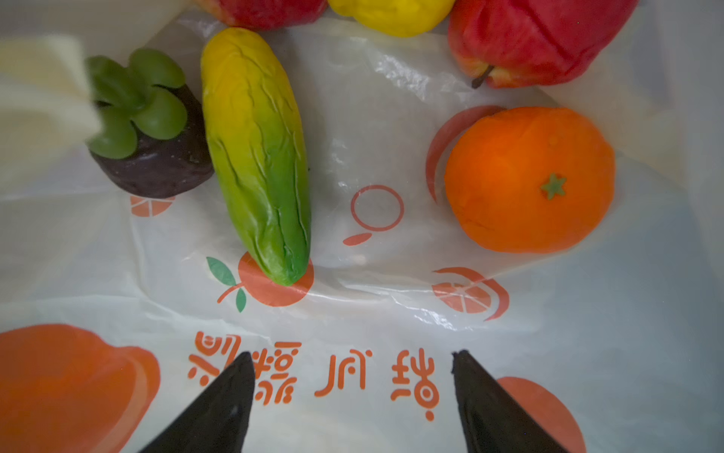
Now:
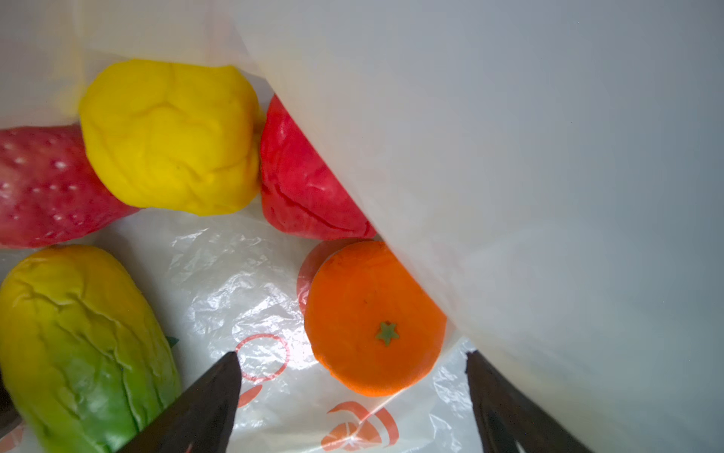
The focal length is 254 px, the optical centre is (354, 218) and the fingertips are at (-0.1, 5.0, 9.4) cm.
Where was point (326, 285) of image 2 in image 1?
[496, 127]
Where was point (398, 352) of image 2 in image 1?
[559, 208]
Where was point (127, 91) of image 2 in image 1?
out of view
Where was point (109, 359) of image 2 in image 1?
[290, 138]
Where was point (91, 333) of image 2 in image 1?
[282, 108]
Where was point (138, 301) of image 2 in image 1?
[299, 110]
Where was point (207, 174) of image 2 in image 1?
out of view
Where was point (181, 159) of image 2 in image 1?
out of view
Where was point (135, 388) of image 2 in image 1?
[300, 175]
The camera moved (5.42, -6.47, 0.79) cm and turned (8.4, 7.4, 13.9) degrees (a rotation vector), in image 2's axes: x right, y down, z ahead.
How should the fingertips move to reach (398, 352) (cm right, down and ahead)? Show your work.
Match in image 1: (559, 208)
Lens distortion: small
With the camera's turn undone = (559, 208) rotated by (-8.4, -7.4, -13.9) degrees = (505, 203)
Disparity in y = 203 - 352 = -149 px
Pixels from centre = 203 - 218 = -15 px
Depth = (focal length * move down - pixels from centre * move ahead) / disparity = (254 * (-6.47) - (-15) * 0.79) / (-149) = (-1643.38 - (-11.85)) / (-149) = -1631.53 / (-149) = 10.9 cm
Right of the camera: about 1.9 cm
Down from the camera: about 5.4 cm
Offset = (right, down, depth) - fingertips = (1.9, 5.4, 10.9) - (-0.1, 5.0, 9.4) = (2.0, 0.4, 1.5) cm
Would closing now pinch that exact spot? maybe
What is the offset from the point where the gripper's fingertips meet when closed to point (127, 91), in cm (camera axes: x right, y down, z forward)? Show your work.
Match in image 1: out of view, so can't triangulate
Depth: about 9.1 cm
Right of the camera: about -8.1 cm
Down from the camera: about -4.2 cm
Offset = (right, down, depth) - fingertips = (-8.1, -4.2, 9.1) - (-0.1, 5.0, 9.4) = (-8.0, -9.2, -0.3) cm
Would closing now pinch that exact spot? no
